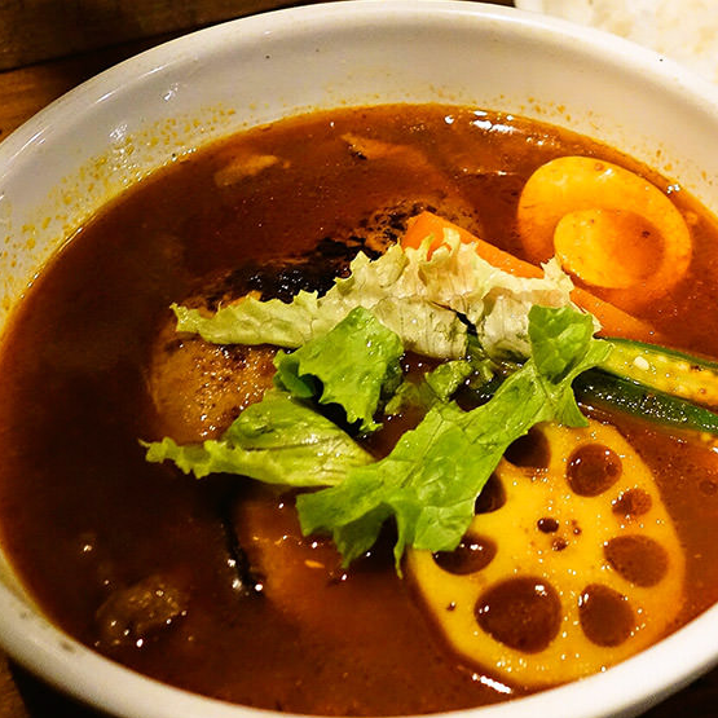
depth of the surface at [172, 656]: 31.7cm.
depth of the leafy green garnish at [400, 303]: 35.9cm.
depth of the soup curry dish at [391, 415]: 35.0cm.
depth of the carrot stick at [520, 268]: 38.1cm.
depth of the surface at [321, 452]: 33.3cm.
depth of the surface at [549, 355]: 34.4cm.
